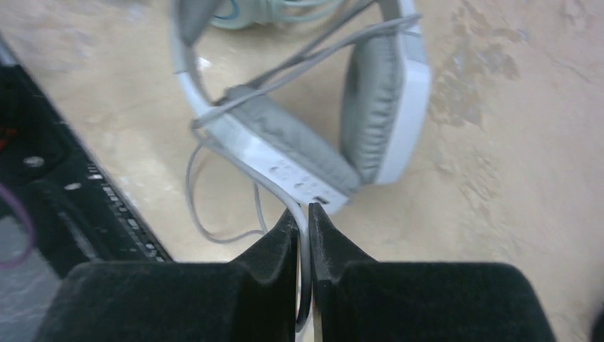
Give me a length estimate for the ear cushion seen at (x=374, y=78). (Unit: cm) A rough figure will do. 10 cm
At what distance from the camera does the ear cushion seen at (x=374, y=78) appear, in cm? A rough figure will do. 21 cm
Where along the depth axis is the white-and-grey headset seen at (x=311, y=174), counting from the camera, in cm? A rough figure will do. 21 cm
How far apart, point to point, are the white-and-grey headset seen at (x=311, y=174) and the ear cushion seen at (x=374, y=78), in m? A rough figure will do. 0.08 m
